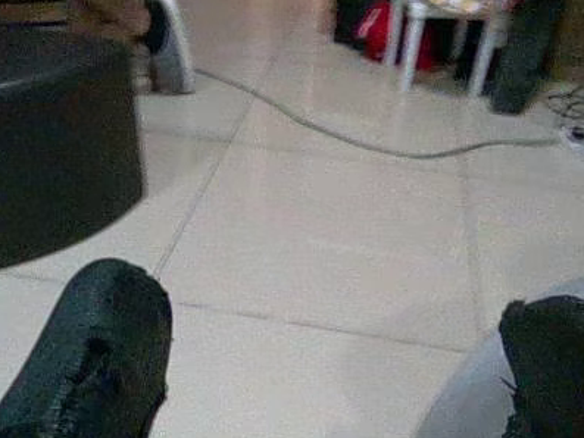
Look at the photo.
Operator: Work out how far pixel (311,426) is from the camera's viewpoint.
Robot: 0.813 metres
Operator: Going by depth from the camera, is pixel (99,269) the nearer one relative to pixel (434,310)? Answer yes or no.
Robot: yes
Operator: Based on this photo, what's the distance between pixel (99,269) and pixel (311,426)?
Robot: 0.776 metres
